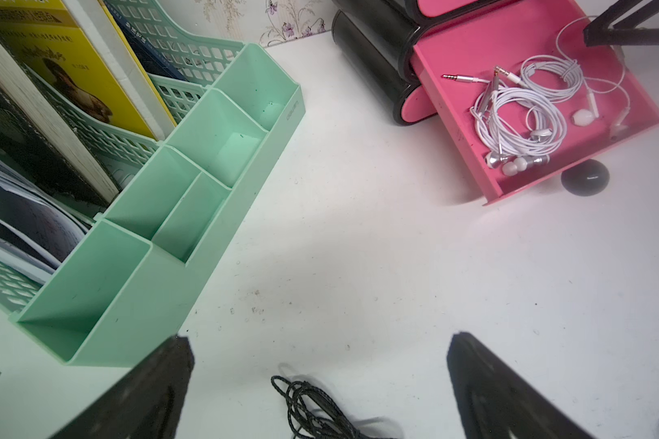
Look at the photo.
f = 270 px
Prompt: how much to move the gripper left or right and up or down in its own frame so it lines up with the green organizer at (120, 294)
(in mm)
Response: Move 139 mm to the left and 58 mm down.

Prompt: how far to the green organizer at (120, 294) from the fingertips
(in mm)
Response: Around 170 mm, I'd say.

